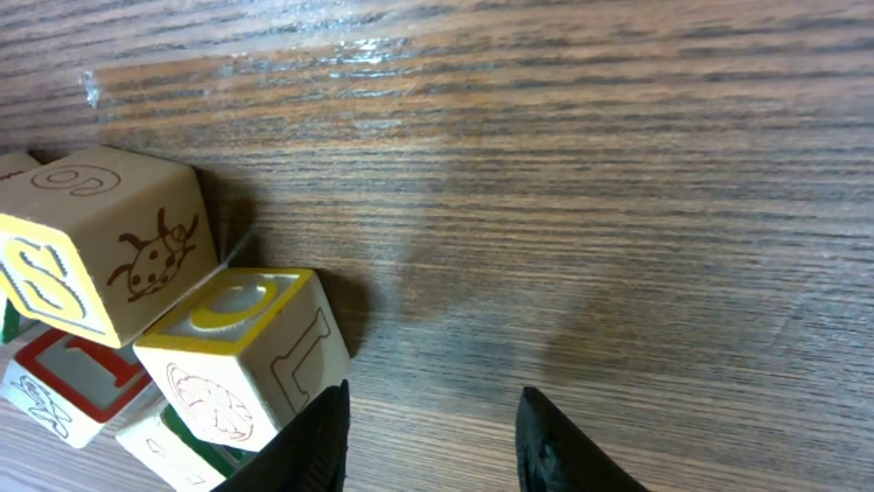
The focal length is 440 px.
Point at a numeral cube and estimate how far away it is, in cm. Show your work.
Position in the image: (74, 380)
Edge pixels: (42, 335), (104, 423)
Size in pixels = √((104 − 42)² + (423 − 335)²) = 108 px
True size ≈ 2.9 cm
Distance = focal length × true size / size in pixels = 440 × 2.9 / 108 = 11.8 cm
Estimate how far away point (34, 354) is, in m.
0.117
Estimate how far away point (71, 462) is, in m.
0.245
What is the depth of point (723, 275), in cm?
7.5
